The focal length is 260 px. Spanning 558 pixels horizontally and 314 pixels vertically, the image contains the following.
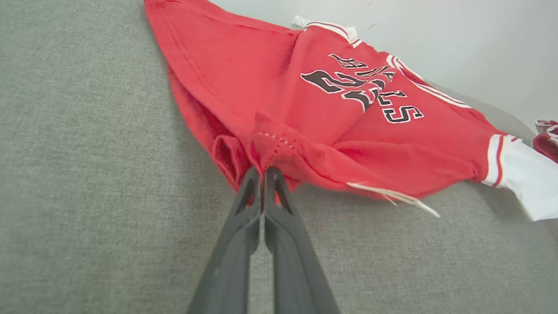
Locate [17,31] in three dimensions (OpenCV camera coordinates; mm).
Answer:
(-170, -82, 148)

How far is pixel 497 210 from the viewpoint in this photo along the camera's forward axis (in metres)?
0.263

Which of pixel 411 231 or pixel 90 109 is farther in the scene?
pixel 411 231

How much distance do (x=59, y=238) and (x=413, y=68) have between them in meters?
0.689

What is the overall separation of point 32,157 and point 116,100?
5.3 cm

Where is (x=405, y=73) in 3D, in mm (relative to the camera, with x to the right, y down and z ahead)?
(180, -120, 383)

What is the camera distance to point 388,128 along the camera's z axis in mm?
251

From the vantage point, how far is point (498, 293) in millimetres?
203

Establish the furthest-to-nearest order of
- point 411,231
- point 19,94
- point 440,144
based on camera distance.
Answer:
point 440,144
point 411,231
point 19,94

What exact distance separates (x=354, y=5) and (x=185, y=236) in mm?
498

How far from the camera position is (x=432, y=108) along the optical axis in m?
0.318

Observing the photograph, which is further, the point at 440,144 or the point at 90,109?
the point at 440,144

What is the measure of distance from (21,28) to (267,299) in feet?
0.737

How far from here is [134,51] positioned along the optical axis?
17.6cm

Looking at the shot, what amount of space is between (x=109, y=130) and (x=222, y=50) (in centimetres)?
11.7

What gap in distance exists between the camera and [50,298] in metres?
0.092

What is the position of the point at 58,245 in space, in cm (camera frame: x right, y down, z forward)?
(-9.1, 3.7, 10.0)

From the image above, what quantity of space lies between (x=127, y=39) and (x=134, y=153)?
103 millimetres

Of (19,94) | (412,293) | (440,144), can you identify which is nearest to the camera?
(19,94)

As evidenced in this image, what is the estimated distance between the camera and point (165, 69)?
0.177m

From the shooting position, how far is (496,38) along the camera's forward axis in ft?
1.906

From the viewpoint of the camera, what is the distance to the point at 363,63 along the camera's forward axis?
0.329 m
